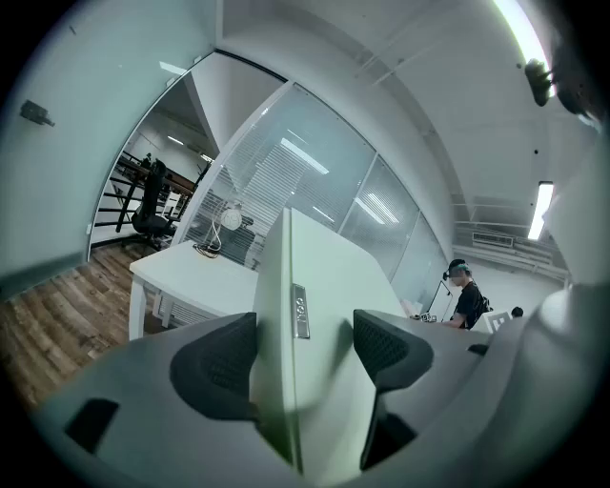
**In terms of distance from the camera, does the spot at pixel column 294, row 166 exceed the board at column 285, row 315? Return a boolean.**
True

**How far does the white table at column 190, row 276 sit from the spot at pixel column 262, row 234? (in meters)**
0.592 m

**What's the range from the camera to the white table at column 190, row 276? (in meters)**
0.473 m

**For this image, is the spot at pixel column 339, row 123 less than 0.45 m away from the camera? Return a boolean.**
False

**Is it more than 0.5 m from the camera to the spot at pixel column 262, row 234? Return a boolean.**
True

**How far away does the spot at pixel column 213, row 205 sit from the point where this was shot? (in meters)**
0.858 m

**distance camera the spot at pixel column 188, row 231
(in meters)**
0.819 m

